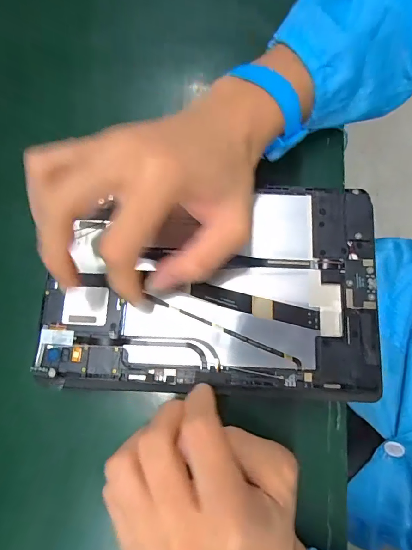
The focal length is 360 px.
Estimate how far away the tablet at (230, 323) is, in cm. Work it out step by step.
Opposite edges: (46, 283), (377, 297)
True size ~ 24.3 cm
Size in pixels = sqrt((377 - 46)**2 + (297 - 283)**2) = 331 px
Distance = focal length * true size / size in pixels = 360 * 24.3 / 331 = 26.4 cm
